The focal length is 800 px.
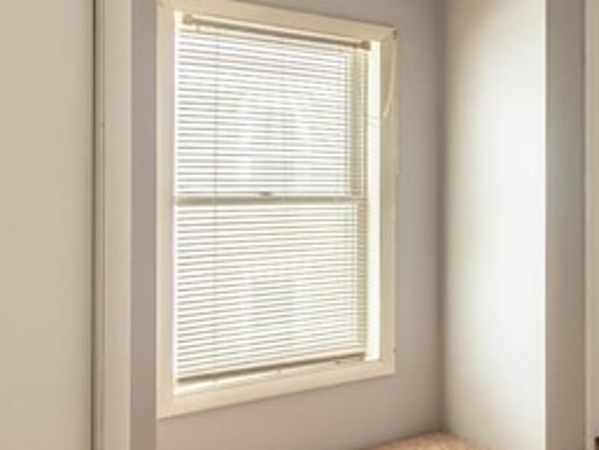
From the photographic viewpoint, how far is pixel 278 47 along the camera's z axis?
312cm

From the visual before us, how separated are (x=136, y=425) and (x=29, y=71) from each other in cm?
92

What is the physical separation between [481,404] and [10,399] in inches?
74.7

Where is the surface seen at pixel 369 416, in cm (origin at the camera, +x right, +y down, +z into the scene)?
(30, 80, 342)

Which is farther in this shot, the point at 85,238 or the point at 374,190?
the point at 374,190

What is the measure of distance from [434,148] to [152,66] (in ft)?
5.29

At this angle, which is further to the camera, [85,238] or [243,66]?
[243,66]

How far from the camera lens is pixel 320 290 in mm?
3297

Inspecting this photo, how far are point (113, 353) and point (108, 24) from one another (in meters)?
0.83

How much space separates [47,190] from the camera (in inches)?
84.0

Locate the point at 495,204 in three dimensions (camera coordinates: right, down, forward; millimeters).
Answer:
(798, -84, 3195)

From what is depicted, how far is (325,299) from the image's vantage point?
10.8ft

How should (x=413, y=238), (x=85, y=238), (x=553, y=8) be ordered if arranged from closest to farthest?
1. (x=85, y=238)
2. (x=553, y=8)
3. (x=413, y=238)

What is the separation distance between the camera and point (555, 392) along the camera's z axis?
3.01m

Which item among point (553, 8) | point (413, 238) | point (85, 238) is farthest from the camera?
point (413, 238)

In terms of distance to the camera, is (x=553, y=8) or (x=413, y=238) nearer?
(x=553, y=8)

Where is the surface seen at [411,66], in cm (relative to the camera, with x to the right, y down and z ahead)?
(48, -68, 339)

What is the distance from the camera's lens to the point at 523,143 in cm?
304

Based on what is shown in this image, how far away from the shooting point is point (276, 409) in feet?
10.5

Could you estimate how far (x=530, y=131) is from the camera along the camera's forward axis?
3.00 meters

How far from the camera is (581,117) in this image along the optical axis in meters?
3.03

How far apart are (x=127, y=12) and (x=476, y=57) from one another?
1.62 m

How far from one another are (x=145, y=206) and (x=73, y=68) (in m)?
0.38
